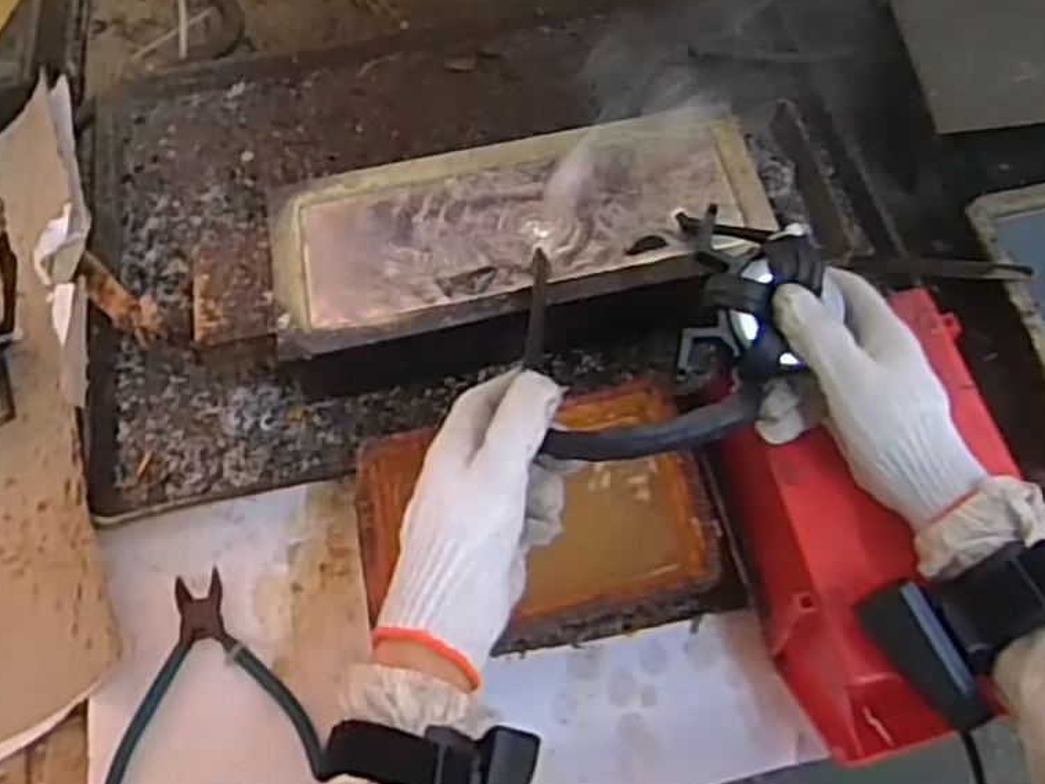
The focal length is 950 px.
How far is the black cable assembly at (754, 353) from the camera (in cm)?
54.1
